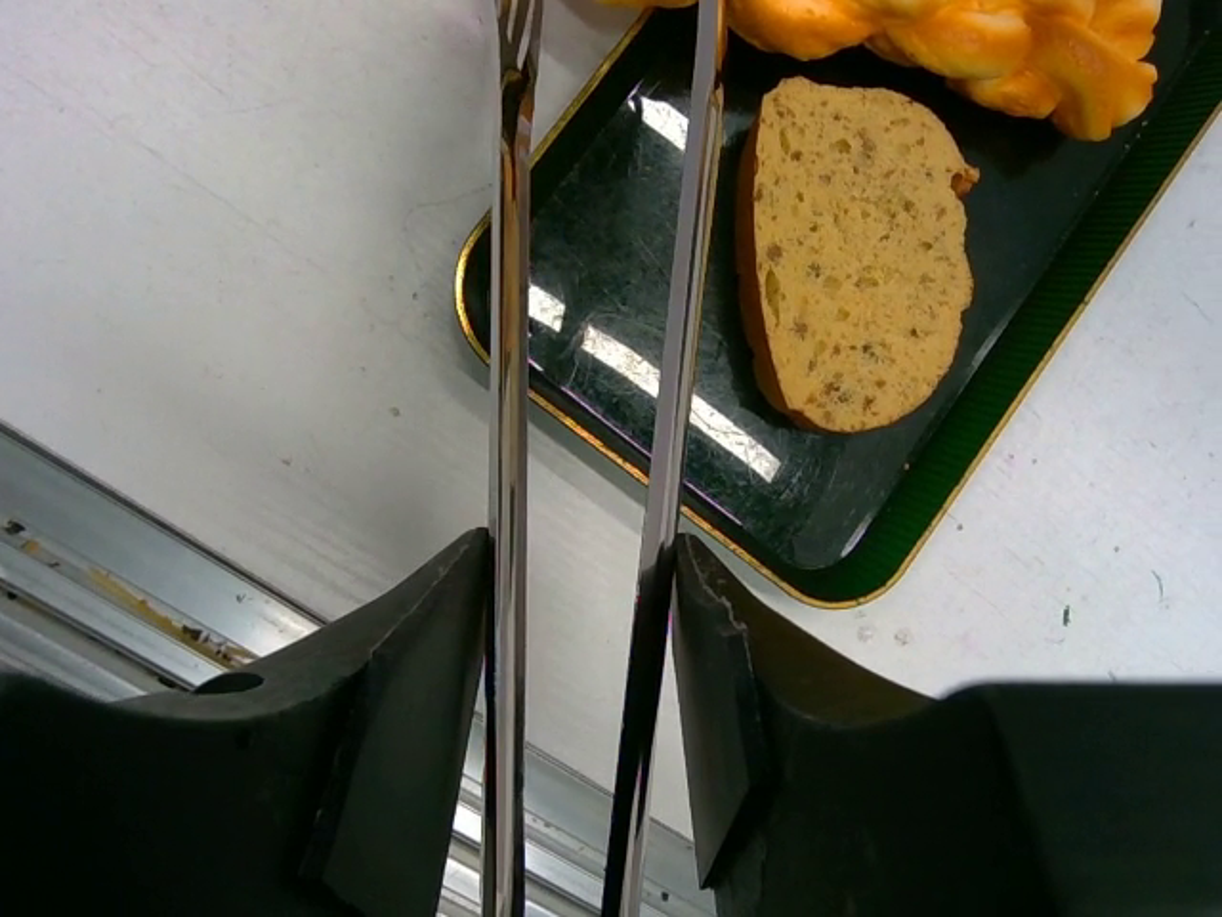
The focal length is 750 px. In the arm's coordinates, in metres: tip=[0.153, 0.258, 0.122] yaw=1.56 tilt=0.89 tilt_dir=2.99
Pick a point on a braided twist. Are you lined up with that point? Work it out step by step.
Braided twist: at (1062, 62)
Where the gripper would land, going straight down: (539, 513)
Gap right in the image: about 0.174 m
Gap up in the image: about 0.154 m
Image right, in the arm's axes = (cos(yaw), sin(yaw)) = (cos(1.56), sin(1.56)) = (0.011, 1.000)
Image up, in the arm's axes = (-sin(yaw), cos(yaw)) = (-1.000, 0.011)
Move = gap right * image right + gap up * image up = 0.174 * (0.011, 1.000) + 0.154 * (-1.000, 0.011) = (-0.152, 0.176) m
New position = tip + move = (0.153, 0.258) + (-0.152, 0.176) = (0.001, 0.434) m
Length of the move = sqrt((-0.152)^2 + 0.176^2) = 0.233 m
Lined up (within 0.02 m)? 0.233 >= 0.02, so no
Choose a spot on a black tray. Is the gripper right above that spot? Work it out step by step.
Black tray: at (829, 514)
Where the gripper would land, going straight down: (539, 513)
Gap right in the image: about 0.106 m
Gap up in the image: about -0.001 m
Image right, in the arm's axes = (cos(yaw), sin(yaw)) = (cos(1.56), sin(1.56)) = (0.011, 1.000)
Image up, in the arm's axes = (-sin(yaw), cos(yaw)) = (-1.000, 0.011)
Move = gap right * image right + gap up * image up = 0.106 * (0.011, 1.000) + (-0.001) * (-1.000, 0.011) = (0.002, 0.106) m
New position = tip + move = (0.153, 0.258) + (0.002, 0.106) = (0.155, 0.364) m
Length of the move = sqrt(0.002^2 + 0.106^2) = 0.106 m
Lined up (within 0.02 m)? 0.106 >= 0.02, so no
